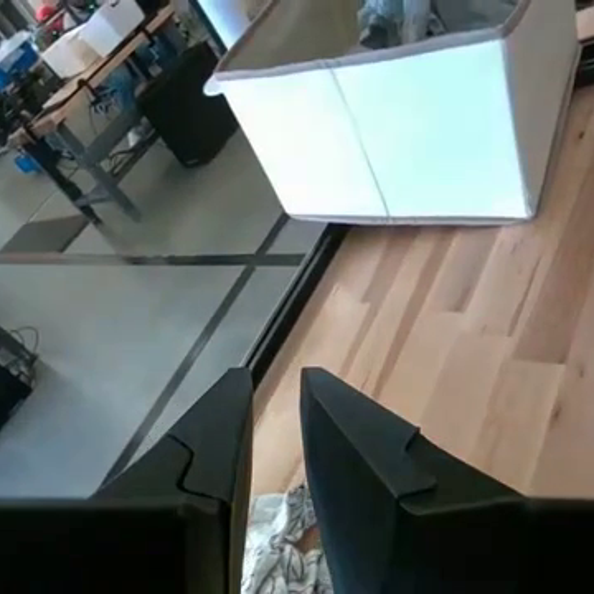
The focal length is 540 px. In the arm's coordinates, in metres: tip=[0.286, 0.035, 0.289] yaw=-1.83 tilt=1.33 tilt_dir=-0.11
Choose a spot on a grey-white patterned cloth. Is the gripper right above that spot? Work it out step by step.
Grey-white patterned cloth: at (284, 570)
Where the gripper would land: below the image
Error right in the image ≈ -0.133 m
Error up in the image ≈ 0.112 m
Image right, in the arm's axes = (cos(yaw), sin(yaw)) = (cos(-1.83), sin(-1.83)) = (-0.256, -0.967)
Image up, in the arm's axes = (-sin(yaw), cos(yaw)) = (0.967, -0.256)
Move = error right × image right + error up × image up = -0.133 × (-0.256, -0.967) + 0.112 × (0.967, -0.256) = (0.142, 0.100) m
Target = tip + move = (0.286, 0.035) + (0.142, 0.100) = (0.428, 0.135) m
Length of the move = √(0.142² + 0.100²) = 0.174 m
Lined up (within 0.02 m)? 0.174 ≥ 0.02, so no
